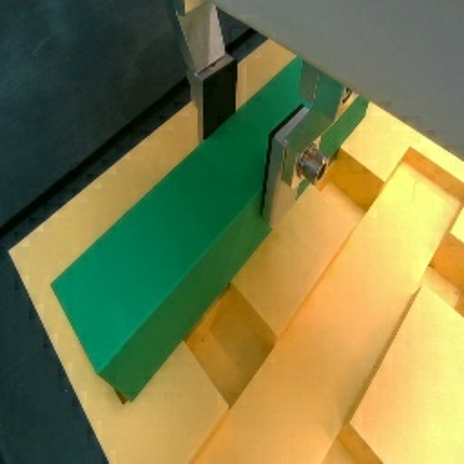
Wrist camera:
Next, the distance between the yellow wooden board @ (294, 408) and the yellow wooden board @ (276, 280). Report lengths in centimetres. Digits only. 4.7
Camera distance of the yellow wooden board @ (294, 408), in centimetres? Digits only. 13.2
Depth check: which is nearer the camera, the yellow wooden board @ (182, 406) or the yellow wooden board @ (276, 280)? yellow wooden board @ (182, 406)
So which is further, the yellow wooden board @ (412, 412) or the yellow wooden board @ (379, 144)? yellow wooden board @ (379, 144)
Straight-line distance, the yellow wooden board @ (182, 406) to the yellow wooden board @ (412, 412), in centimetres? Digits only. 10.0
